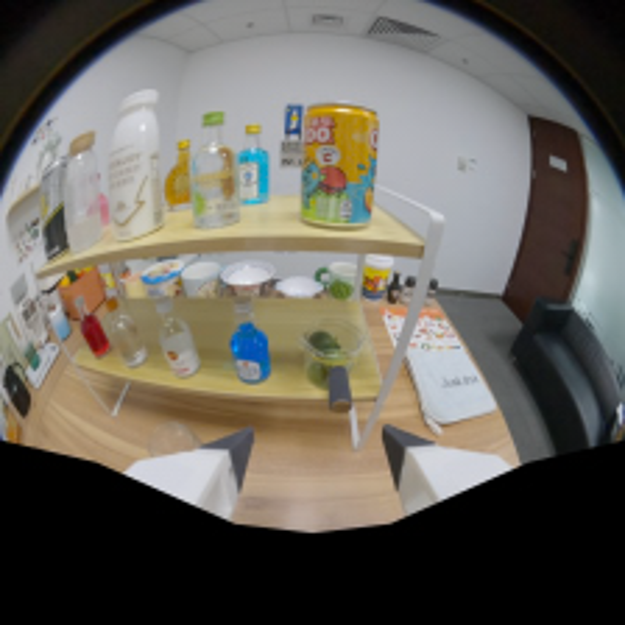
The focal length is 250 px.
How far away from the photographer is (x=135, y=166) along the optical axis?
0.126 metres

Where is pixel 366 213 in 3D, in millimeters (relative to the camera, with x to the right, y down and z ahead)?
(39, -72, 161)

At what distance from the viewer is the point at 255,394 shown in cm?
24.8

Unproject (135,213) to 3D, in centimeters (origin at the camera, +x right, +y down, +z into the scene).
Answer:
(-14.8, -8.4, 14.9)

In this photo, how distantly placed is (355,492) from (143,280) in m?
0.714

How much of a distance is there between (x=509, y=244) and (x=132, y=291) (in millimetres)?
3120

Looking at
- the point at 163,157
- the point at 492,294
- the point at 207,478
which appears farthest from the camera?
the point at 492,294

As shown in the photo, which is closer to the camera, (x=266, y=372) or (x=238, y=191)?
(x=238, y=191)

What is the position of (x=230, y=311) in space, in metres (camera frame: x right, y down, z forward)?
(-0.131, -0.005, 0.373)

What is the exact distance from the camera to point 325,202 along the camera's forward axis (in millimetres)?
152

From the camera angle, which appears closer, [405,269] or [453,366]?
[453,366]

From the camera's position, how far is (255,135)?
0.682ft

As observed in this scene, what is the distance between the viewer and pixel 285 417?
0.394 m

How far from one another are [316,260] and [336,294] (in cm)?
149.9

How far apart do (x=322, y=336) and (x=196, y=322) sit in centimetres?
21.0

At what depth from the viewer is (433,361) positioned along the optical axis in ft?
1.593

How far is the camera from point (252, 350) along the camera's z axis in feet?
0.764

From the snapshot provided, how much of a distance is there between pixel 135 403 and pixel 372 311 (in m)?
0.636

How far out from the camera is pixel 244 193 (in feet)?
0.779

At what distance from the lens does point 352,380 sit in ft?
0.884

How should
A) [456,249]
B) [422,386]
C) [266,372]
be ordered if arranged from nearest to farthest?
[266,372] → [422,386] → [456,249]

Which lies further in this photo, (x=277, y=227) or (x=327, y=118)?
(x=277, y=227)

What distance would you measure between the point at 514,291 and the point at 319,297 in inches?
105.71
